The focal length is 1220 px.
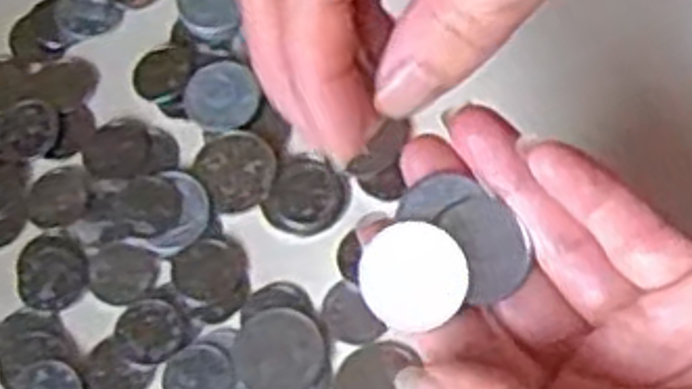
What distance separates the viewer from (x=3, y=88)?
1.191ft

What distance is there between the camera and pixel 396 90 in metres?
0.26

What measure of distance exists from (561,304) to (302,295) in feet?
0.26

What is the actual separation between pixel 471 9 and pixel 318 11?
0.101 feet

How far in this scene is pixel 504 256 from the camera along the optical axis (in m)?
0.28

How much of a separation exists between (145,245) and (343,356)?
0.06 meters

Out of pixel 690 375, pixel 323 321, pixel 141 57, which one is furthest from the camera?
pixel 141 57

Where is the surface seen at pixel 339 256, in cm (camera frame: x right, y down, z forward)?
(-0.2, 1.7, 33.4)

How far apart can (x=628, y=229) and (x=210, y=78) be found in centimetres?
13.8

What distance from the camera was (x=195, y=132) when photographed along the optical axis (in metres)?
0.35

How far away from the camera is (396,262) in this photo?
0.28 metres

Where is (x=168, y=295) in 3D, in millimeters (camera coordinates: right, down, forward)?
(-49, 28, 335)

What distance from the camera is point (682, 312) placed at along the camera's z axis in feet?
0.87

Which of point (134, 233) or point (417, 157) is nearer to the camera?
point (417, 157)

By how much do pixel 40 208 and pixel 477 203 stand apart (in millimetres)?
134

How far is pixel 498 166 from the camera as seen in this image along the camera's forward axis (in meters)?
0.28

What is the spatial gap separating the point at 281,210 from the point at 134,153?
47 mm

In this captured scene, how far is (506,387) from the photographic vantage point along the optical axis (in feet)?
0.82

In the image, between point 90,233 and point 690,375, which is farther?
point 90,233

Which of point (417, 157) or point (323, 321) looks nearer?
point (417, 157)

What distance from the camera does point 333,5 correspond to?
0.813 ft

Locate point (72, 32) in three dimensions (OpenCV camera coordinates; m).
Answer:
(-0.082, -0.048, 0.368)

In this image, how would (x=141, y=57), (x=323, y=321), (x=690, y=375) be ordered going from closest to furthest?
(x=690, y=375) → (x=323, y=321) → (x=141, y=57)
